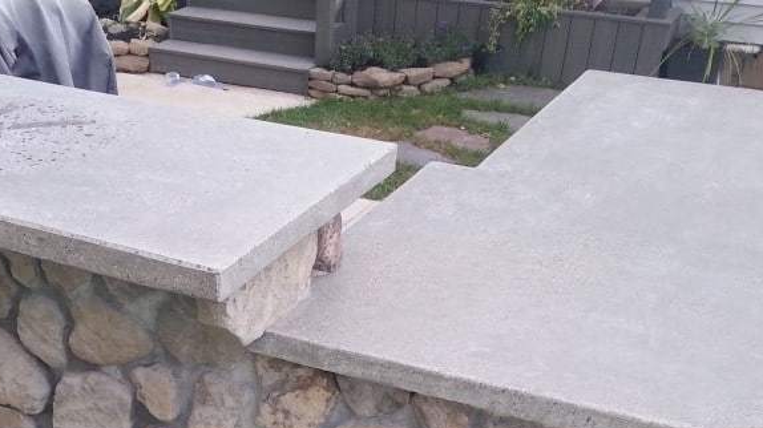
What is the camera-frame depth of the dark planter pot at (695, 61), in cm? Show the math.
Opposite edges: (664, 59), (722, 67)
Actual size across the view: about 36.2 cm
Size in the image = sqrt((722 - 664)^2 + (67 - 59)^2) = 59 px
Focal length: about 990 px
Depth = focal length * actual size / size in the image = 990 * 36.2 / 59 = 607.4 cm
